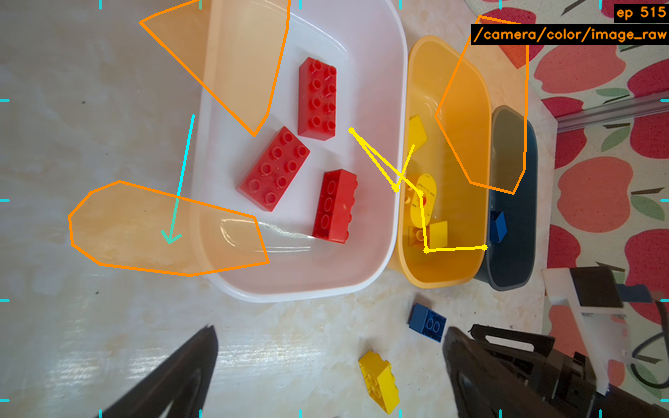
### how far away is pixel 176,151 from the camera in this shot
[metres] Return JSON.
{"value_m": 0.18}

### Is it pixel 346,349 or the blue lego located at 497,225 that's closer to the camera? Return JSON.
{"value": "pixel 346,349"}

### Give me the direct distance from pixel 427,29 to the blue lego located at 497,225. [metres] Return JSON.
{"value_m": 0.31}

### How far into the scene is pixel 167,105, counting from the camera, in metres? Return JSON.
{"value_m": 0.18}

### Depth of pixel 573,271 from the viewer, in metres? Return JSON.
{"value_m": 0.21}

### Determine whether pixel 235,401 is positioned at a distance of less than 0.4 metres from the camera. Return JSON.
{"value": true}

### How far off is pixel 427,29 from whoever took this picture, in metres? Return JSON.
{"value_m": 0.34}

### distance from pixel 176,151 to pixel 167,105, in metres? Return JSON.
{"value_m": 0.03}

